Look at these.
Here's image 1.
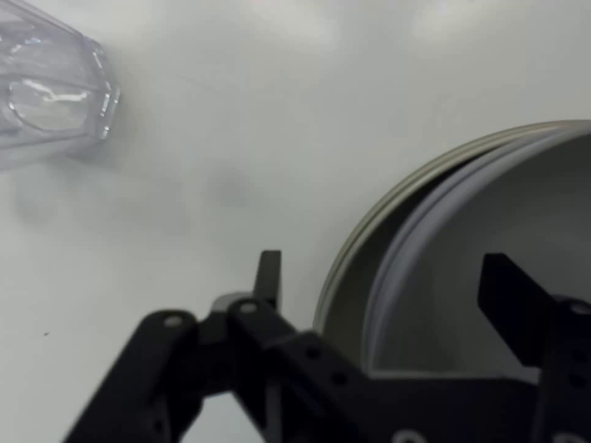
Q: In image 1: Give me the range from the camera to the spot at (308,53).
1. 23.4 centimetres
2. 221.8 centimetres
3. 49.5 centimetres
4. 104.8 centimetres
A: 1.
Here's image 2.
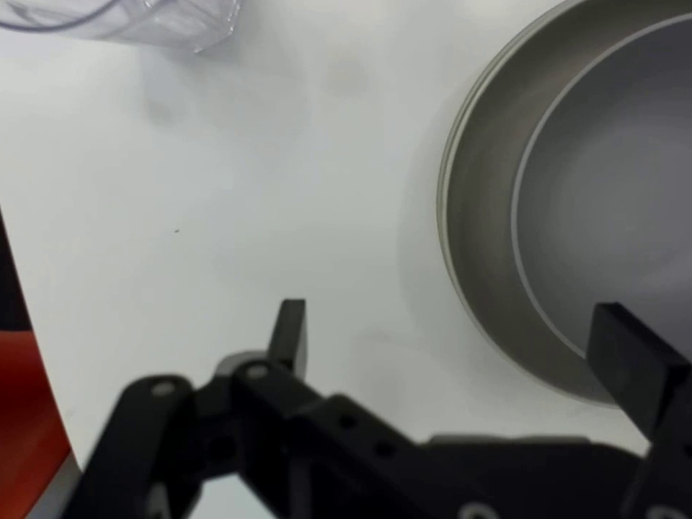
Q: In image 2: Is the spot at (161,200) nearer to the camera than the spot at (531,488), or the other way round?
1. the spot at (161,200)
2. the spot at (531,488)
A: 2.
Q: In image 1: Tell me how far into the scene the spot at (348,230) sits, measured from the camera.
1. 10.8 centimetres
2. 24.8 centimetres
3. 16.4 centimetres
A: 2.
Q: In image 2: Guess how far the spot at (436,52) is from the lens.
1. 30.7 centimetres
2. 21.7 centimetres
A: 1.
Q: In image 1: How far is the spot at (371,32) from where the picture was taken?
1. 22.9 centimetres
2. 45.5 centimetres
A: 1.
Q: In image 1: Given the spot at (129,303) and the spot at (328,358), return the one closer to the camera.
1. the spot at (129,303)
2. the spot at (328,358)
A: 2.
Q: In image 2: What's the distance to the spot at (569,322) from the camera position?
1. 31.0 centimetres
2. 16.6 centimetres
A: 1.
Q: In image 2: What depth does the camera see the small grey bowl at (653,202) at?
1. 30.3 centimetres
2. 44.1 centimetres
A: 1.
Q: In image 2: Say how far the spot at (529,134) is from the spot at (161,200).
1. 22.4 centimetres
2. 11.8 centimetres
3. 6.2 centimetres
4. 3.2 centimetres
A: 1.
